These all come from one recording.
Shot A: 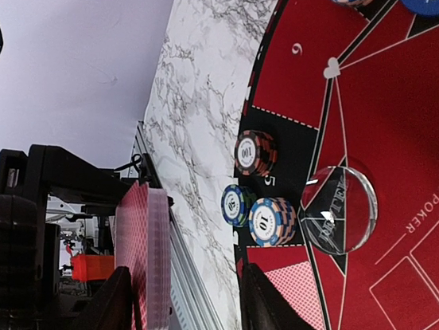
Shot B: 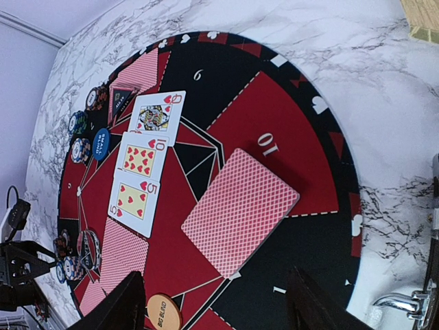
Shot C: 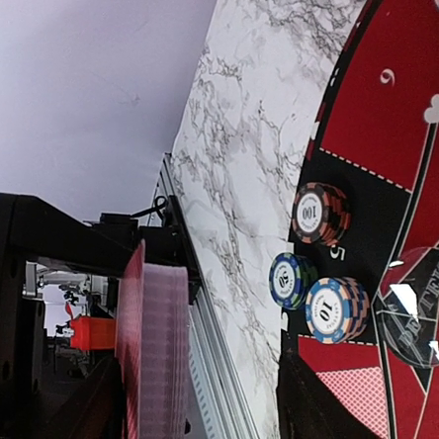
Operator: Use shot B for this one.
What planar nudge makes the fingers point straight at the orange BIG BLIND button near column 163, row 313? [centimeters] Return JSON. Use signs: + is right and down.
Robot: {"right_cm": -5.4, "down_cm": 14.9}
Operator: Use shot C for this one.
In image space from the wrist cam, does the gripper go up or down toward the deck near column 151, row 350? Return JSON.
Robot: {"result": "up"}
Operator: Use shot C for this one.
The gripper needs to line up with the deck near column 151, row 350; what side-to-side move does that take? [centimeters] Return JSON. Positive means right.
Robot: {"right_cm": -1.3}
